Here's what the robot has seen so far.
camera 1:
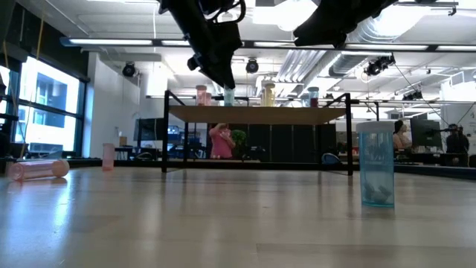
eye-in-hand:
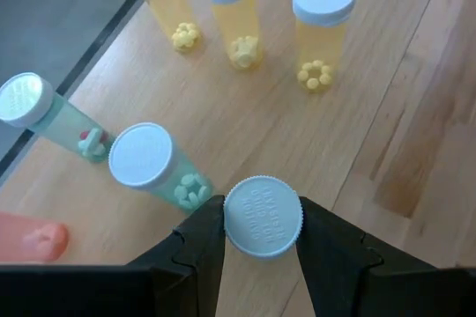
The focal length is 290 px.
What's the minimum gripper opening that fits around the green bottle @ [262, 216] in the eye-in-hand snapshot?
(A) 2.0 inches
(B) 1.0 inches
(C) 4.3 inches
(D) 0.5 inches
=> (B)
